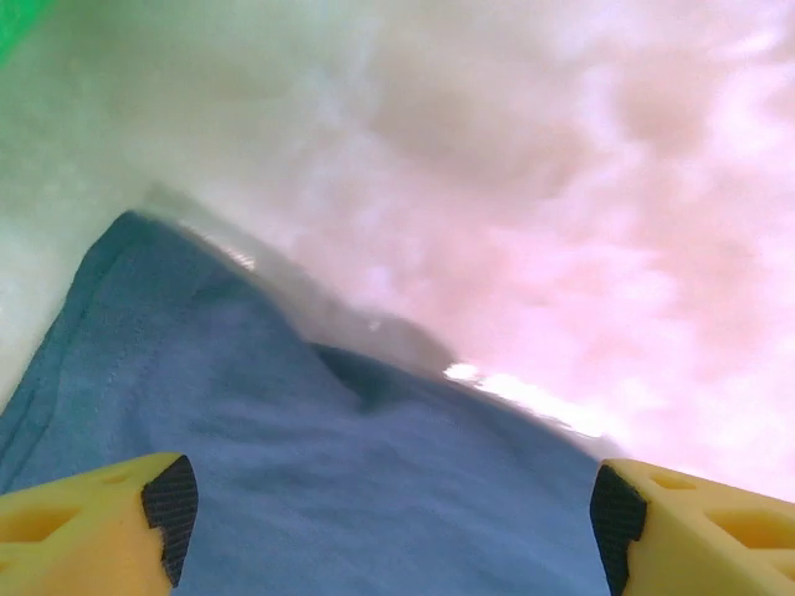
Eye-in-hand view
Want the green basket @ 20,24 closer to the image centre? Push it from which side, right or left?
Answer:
Left
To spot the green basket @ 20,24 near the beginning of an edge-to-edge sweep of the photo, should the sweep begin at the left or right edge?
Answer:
Left
